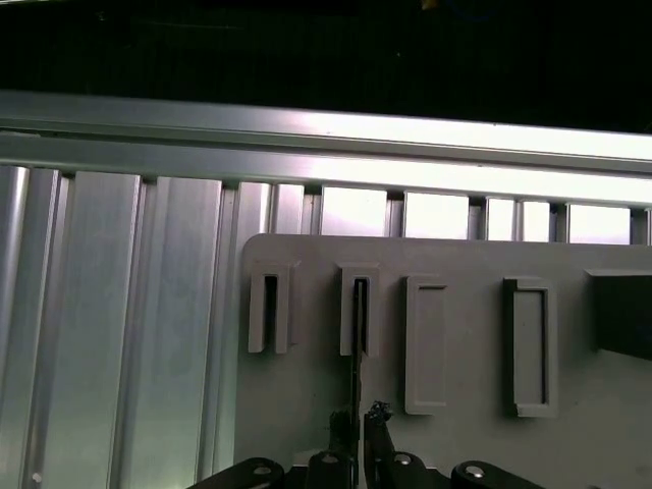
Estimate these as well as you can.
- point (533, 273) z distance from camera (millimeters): 185
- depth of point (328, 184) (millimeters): 192
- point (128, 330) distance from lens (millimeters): 185
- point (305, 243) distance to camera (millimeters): 184
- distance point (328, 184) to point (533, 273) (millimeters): 103
